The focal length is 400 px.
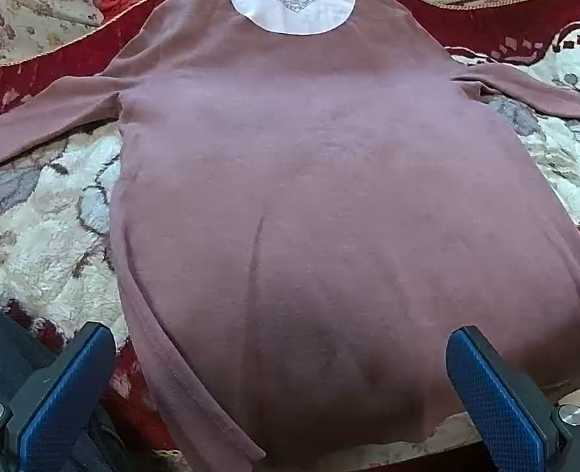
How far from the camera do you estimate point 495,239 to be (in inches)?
10.72

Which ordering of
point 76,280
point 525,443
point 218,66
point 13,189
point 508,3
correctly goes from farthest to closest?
point 508,3 > point 218,66 > point 13,189 > point 76,280 > point 525,443

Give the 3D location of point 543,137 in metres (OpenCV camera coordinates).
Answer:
(0.278, -0.104, 0.365)

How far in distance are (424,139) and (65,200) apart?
307mm

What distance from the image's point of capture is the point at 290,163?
304 millimetres

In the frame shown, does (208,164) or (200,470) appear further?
(208,164)

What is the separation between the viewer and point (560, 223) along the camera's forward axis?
0.928 feet

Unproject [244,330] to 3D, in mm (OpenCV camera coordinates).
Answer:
(-26, 56, 230)

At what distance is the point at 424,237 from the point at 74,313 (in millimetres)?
243

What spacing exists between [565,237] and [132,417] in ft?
1.138

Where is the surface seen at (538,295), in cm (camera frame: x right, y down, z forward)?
(18.3, 4.5, 25.1)

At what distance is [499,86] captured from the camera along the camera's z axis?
1.364 ft

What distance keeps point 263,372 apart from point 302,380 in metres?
0.024

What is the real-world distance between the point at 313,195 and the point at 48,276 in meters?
0.197

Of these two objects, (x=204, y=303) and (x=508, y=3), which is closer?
(x=204, y=303)

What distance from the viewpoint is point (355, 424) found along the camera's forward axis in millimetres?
237

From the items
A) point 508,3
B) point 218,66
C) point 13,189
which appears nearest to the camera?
point 13,189

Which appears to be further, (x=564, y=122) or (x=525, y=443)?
(x=564, y=122)

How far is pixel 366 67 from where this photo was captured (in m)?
0.421

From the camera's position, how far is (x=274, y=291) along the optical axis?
0.242m

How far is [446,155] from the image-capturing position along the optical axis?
0.324 m

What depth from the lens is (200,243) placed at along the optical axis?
252 mm

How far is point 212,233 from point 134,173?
0.082 m
